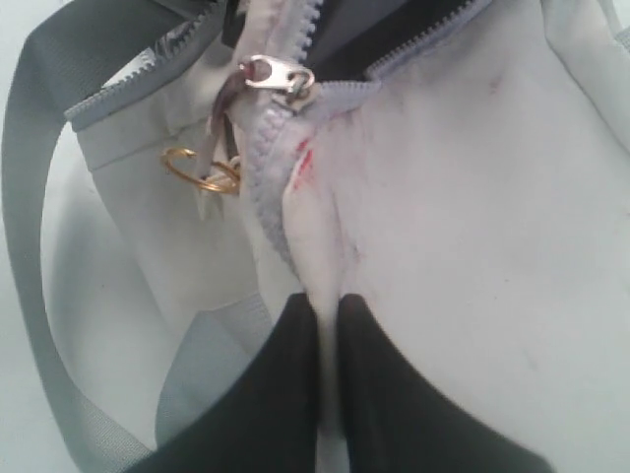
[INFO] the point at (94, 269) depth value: 24.5 centimetres.
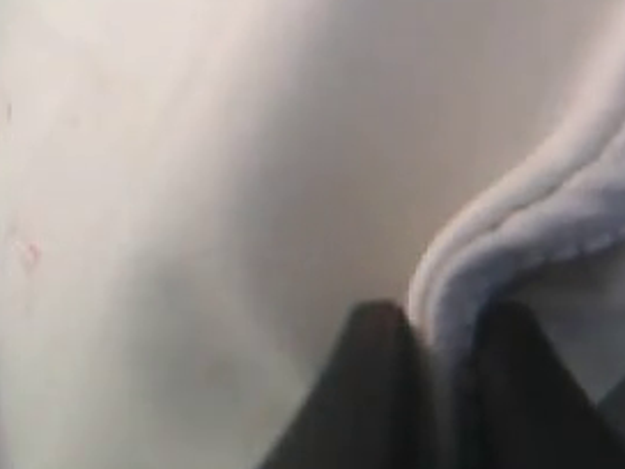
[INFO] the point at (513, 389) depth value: 9.6 centimetres.
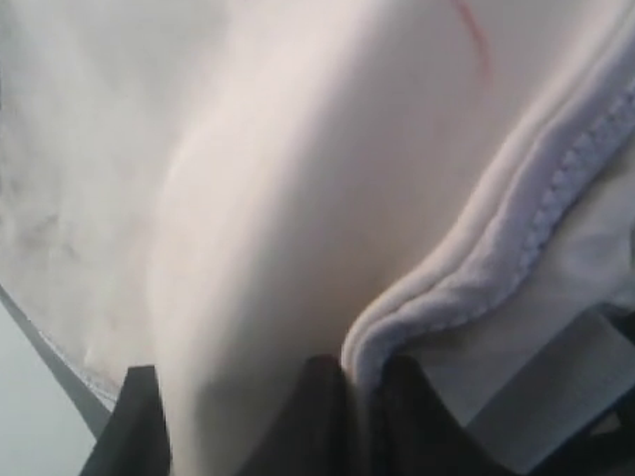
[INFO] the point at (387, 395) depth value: 10.1 centimetres.
